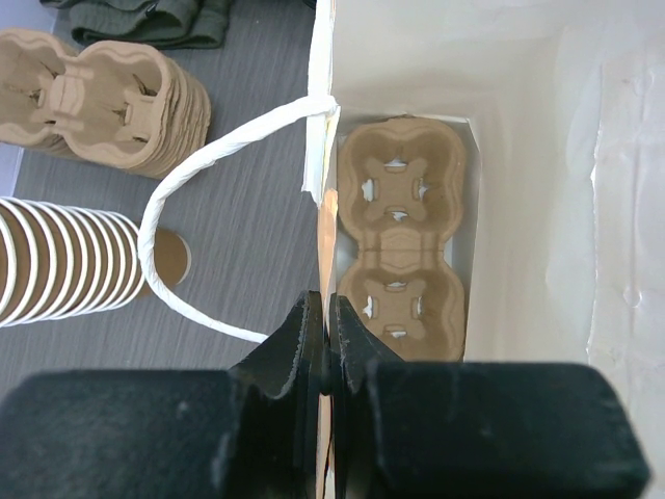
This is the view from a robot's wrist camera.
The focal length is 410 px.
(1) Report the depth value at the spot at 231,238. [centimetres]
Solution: 43.2 cm
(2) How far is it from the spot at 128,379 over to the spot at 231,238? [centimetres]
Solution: 40.9 cm
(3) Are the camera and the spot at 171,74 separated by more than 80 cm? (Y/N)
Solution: N
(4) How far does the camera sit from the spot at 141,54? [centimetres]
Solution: 34.1 cm
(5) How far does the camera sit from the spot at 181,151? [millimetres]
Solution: 369 mm
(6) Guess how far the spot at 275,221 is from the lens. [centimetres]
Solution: 42.0 cm
